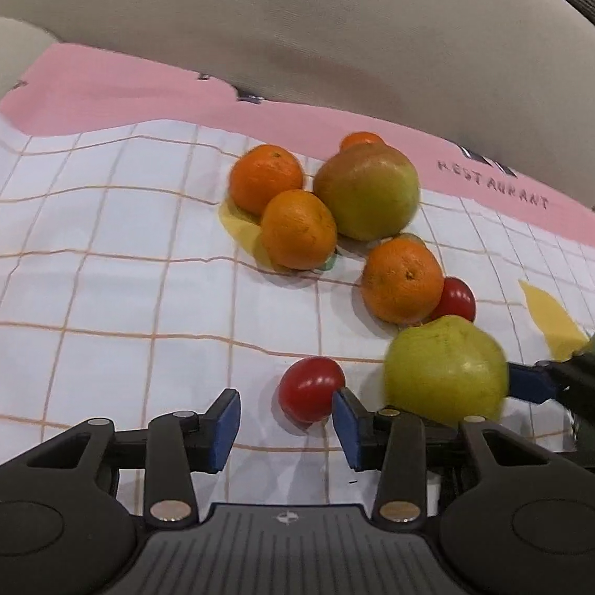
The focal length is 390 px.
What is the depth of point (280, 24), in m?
0.318
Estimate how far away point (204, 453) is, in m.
0.098
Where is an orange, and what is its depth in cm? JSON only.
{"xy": [265, 171], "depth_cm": 22.0}
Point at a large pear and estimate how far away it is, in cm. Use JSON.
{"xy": [367, 185], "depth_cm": 21.9}
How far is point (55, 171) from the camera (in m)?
0.232
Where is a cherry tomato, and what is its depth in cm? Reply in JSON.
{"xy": [309, 383], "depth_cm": 16.7}
